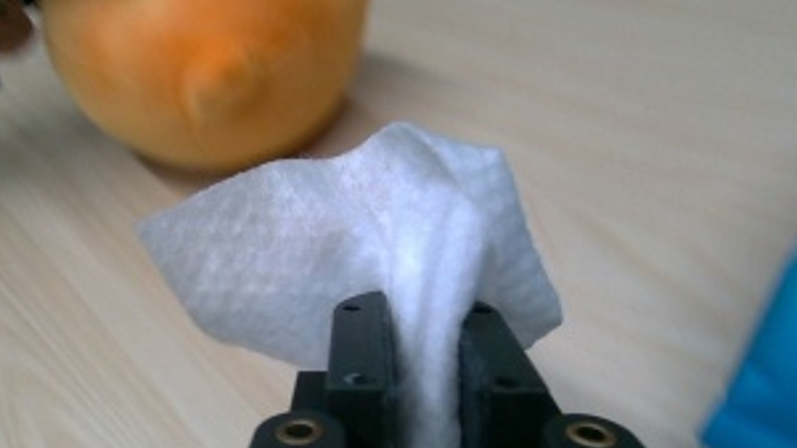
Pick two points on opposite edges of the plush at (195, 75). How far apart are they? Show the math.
Real span: about 12.1 cm
Edges: (59, 75), (350, 75)
Apparent span = 350 - 59 = 291 px
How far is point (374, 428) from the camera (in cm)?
7.3
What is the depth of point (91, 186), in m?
0.297
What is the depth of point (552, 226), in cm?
21.1
